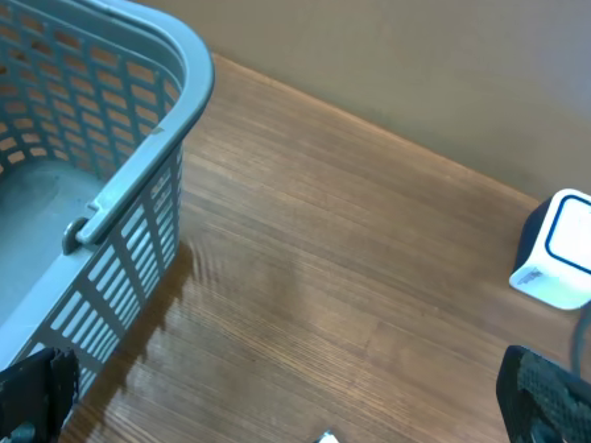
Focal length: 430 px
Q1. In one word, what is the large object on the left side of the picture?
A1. Basket

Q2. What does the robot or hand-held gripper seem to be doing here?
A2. It seems to be moving over a wooden surface with its jaws open, perhaps to pick something up or put it in the container.

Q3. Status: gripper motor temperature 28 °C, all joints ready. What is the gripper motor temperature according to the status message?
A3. The gripper motor temperature is 28 °C.

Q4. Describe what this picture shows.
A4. A grey-blue plastic basket and a small white and dark blue box-shaped object sit on a brown wood-grain surface by a plain wall, with dark gripper fingers at the lower corners.

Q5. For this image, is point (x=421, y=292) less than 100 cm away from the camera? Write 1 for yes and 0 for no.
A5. 1

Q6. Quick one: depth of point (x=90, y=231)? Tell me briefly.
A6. Point (x=90, y=231) is at a depth of 21.9 cm.

